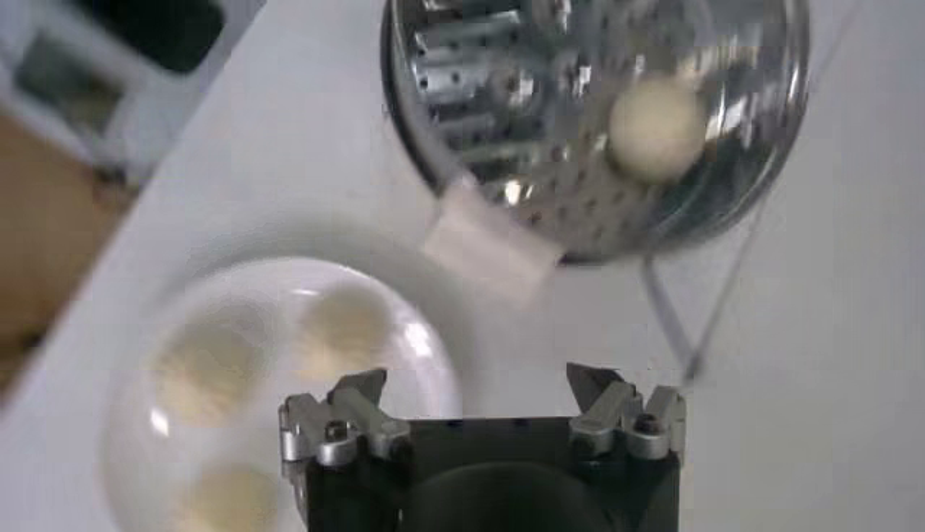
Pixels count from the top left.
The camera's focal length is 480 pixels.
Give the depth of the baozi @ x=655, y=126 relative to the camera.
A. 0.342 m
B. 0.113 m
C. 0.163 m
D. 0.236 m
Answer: A
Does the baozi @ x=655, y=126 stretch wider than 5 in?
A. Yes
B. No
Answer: B
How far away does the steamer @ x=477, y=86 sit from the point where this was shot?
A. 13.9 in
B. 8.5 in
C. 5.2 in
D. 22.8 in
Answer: A
